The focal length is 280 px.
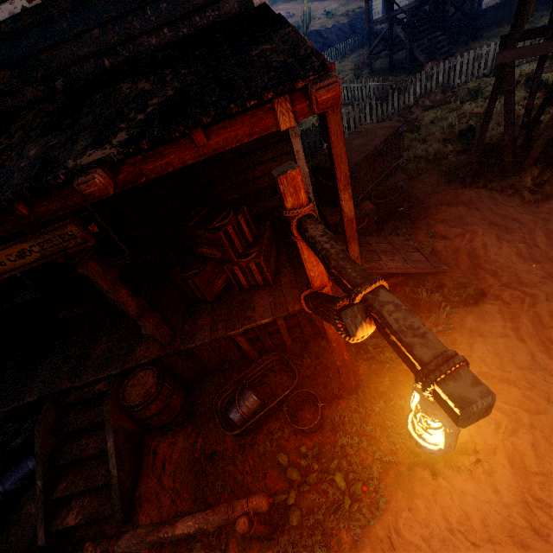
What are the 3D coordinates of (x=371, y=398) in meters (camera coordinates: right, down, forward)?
(1.34, 1.71, 3.87)

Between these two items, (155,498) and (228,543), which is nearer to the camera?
(228,543)

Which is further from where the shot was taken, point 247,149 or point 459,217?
point 459,217

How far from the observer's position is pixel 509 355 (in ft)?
12.3

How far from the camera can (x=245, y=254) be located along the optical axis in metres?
4.45

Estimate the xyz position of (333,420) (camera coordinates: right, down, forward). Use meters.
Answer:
(0.77, 1.92, 3.69)

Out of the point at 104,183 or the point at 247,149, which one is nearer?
the point at 104,183

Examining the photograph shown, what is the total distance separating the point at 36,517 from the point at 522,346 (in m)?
7.41

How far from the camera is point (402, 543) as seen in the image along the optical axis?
2.83m

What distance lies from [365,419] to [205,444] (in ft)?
7.80

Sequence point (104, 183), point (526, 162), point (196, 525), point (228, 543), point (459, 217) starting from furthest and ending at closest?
point (526, 162) → point (459, 217) → point (228, 543) → point (196, 525) → point (104, 183)

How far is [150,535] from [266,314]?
2699mm

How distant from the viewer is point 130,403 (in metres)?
3.84

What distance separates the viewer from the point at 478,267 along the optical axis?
462cm

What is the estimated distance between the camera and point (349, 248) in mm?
3637

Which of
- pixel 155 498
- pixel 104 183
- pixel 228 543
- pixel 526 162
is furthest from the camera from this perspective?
pixel 526 162

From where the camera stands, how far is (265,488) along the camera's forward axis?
3.49 metres

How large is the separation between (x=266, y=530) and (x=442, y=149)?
966 cm

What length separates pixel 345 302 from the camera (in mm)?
1407

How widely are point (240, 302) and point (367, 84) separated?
1250 centimetres

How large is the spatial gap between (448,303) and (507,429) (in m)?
1.77

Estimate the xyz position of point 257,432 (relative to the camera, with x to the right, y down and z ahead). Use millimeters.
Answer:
(-269, 2256, 4000)

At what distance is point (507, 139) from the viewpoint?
5.79m
